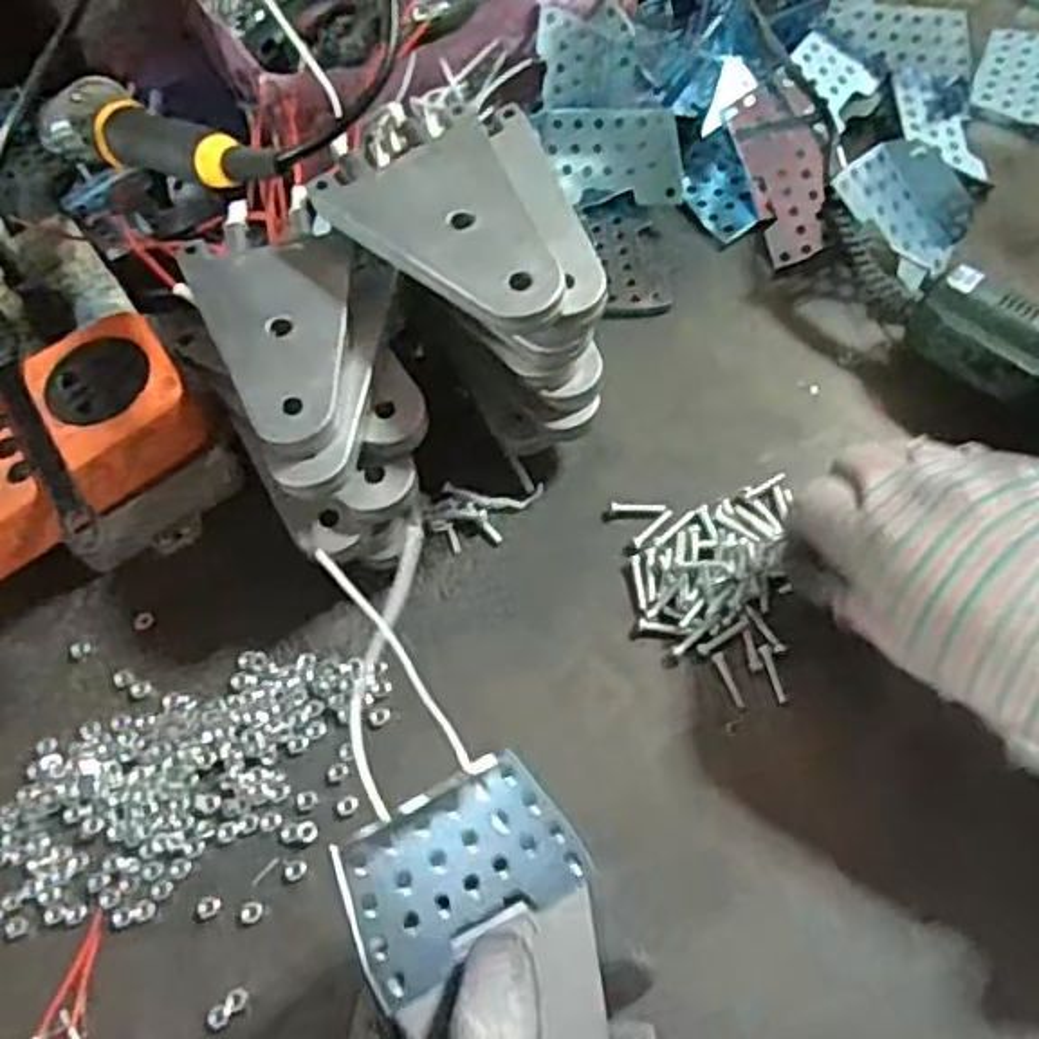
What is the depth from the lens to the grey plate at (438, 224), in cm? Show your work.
Edge pixels: (415, 148), (514, 330)
Real span across the view ≈ 7.3 cm
Span in the image = √((514 − 415)² + (330 − 148)²) = 207 px
Focal length ≈ 1010 px
Distance from the camera = focal length × real span ÷ span in the image = 1010 × 7.3 ÷ 207 = 35.6 cm
